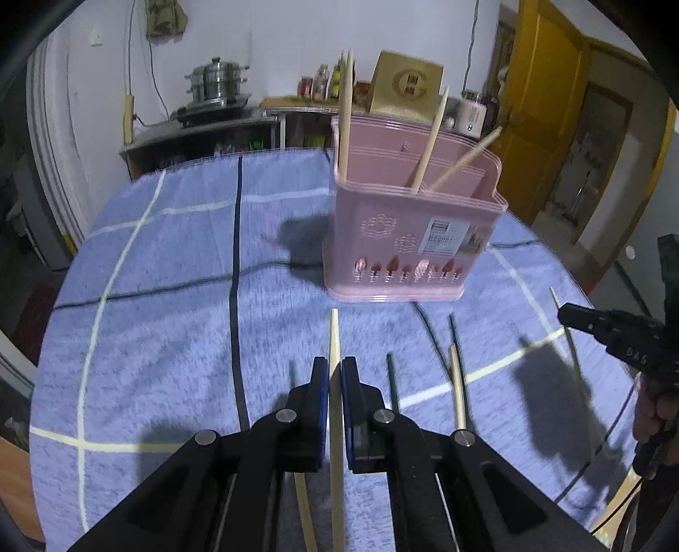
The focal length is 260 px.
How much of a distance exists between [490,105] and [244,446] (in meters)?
1.510

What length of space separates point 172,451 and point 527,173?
6.678 ft

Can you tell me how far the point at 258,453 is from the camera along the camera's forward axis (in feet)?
0.204

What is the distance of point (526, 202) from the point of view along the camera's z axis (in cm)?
146.7

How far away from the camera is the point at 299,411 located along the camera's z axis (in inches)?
3.32

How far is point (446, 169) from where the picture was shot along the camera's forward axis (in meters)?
0.192

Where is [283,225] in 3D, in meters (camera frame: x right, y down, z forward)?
(-0.064, -0.087, 0.302)

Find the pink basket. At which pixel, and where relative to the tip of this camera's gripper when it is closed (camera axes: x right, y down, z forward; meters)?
(407,238), offset (0.055, -0.080, 0.064)

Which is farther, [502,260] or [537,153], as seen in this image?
[537,153]

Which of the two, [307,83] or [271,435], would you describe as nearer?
[271,435]

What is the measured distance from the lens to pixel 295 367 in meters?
0.188

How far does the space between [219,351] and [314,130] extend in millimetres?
1372

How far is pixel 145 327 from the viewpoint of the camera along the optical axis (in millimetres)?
189

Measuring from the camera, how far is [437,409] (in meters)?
0.175

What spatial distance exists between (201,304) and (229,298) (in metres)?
0.027

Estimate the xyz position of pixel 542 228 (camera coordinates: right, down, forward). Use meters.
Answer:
(2.196, -0.734, 2.058)

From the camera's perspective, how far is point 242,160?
1.358 feet

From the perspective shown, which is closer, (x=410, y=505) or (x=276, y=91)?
(x=410, y=505)
